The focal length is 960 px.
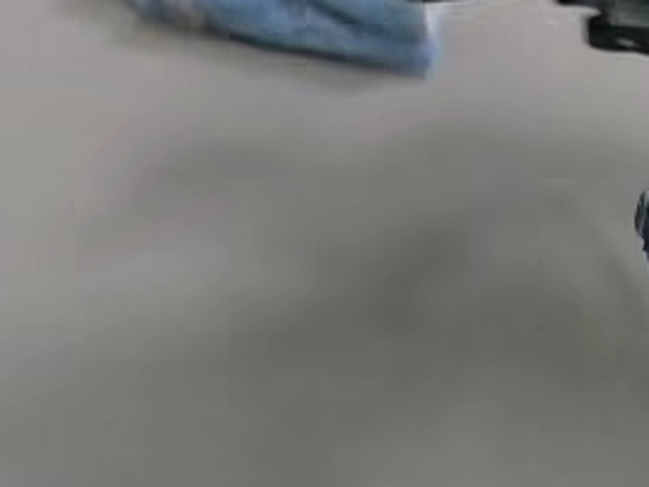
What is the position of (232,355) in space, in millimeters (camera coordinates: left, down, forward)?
(22, 26, 229)

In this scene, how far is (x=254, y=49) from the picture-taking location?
416mm

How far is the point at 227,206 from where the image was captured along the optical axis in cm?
29.3

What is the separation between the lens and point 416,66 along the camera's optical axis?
42.4cm

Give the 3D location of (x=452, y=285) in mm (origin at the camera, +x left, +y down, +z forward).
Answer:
(-35, 12, 277)

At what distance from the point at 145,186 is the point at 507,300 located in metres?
0.114

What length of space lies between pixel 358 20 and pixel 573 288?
7.02 inches

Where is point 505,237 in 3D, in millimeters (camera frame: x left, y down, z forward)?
(-56, -2, 307)

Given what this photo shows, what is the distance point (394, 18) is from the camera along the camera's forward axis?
41.2cm

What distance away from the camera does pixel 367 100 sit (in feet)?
1.277

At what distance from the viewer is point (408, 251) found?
288 millimetres

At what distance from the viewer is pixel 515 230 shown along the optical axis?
31.3 cm

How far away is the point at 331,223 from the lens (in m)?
0.295

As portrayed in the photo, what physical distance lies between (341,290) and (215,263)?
3.5 cm

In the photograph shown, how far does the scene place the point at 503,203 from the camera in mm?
328
